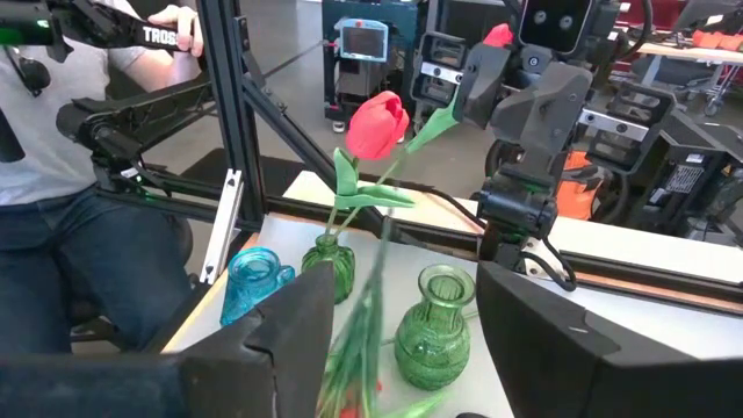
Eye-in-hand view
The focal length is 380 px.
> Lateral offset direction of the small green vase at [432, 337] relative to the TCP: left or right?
From what I can see, right.
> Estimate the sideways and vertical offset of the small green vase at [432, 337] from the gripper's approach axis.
It's 4.3 centimeters right and 17.3 centimeters down in the gripper's frame.
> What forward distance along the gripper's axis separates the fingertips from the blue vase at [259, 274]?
I'd say 20.1 centimeters.
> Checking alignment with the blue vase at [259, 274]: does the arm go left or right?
My answer: left.
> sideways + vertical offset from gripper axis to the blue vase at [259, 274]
The in-plane displacement from the gripper axis to the blue vase at [259, 274] amounts to 11.4 centimeters left and 11.7 centimeters down.
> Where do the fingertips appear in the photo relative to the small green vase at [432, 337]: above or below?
In the photo, the fingertips are above the small green vase at [432, 337].
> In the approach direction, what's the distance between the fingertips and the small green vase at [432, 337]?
About 18.5 centimeters, forward only.
